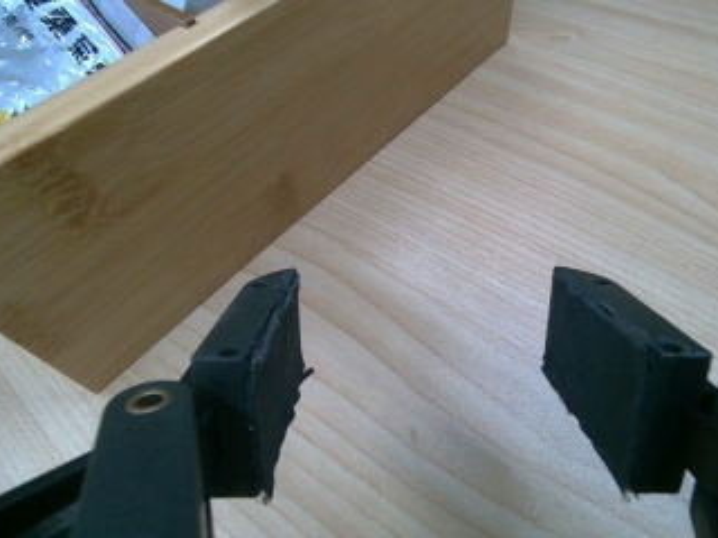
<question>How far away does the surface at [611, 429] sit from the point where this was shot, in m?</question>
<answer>0.075 m.</answer>
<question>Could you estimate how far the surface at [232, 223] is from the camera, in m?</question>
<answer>0.156 m.</answer>
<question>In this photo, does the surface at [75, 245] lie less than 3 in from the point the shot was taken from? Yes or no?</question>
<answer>No.</answer>
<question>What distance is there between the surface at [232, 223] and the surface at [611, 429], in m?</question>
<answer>0.120 m.</answer>
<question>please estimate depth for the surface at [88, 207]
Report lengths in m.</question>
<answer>0.117 m.</answer>
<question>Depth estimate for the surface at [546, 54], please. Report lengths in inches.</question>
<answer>8.8 in.</answer>
